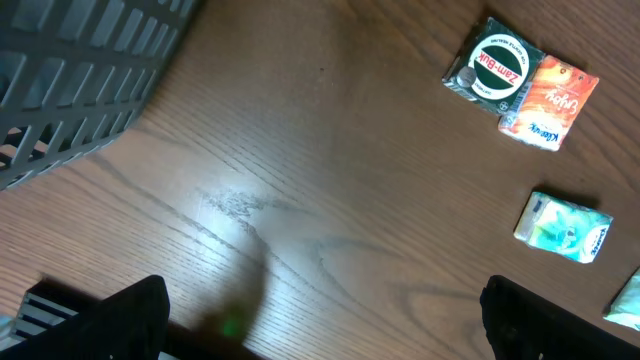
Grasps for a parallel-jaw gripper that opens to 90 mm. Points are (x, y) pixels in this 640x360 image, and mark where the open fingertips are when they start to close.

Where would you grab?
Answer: [[539, 254], [570, 190]]

